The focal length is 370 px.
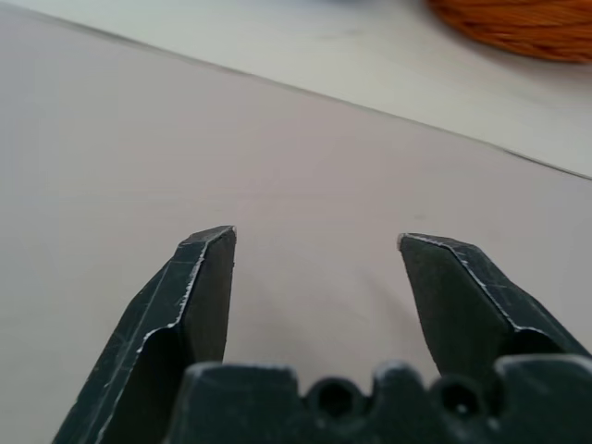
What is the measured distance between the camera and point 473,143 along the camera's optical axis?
21.5 cm

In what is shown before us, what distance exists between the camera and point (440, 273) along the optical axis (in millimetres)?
79

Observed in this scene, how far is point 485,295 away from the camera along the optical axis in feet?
0.21

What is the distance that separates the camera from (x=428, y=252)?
0.279 feet

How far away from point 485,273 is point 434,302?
0.02 meters

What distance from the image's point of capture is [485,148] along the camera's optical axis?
21.4 cm

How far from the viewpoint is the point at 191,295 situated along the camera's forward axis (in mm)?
64

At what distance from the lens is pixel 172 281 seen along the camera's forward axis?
6.7 centimetres

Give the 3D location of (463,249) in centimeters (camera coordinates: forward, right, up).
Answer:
(7.5, 3.6, -0.6)

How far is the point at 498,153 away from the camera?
21.2cm

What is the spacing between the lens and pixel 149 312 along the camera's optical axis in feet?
0.20

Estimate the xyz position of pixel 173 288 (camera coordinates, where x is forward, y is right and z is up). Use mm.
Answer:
(66, -21, -12)

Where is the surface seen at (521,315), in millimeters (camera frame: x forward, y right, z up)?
(61, 39, -16)
